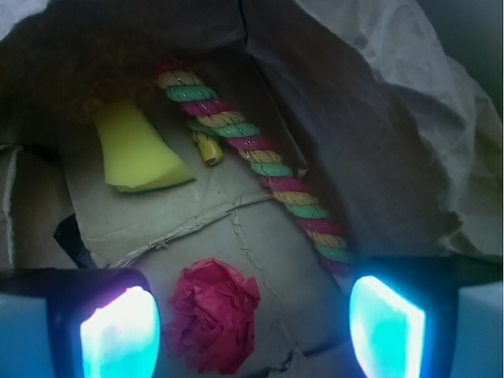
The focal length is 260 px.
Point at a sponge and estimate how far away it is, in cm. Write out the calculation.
Location: (140, 163)
Edges: (134, 104), (151, 189)
Span in the image = √((151 - 134)² + (189 - 104)²) = 87 px
Real span ≈ 5.5 cm
Depth = focal length · real span / span in the image = 260 · 5.5 / 87 = 16.4 cm
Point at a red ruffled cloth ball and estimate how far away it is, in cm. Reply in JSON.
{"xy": [214, 302], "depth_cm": 13.7}
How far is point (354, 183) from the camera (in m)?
0.17
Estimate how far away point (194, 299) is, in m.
0.14
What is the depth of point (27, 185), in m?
0.14
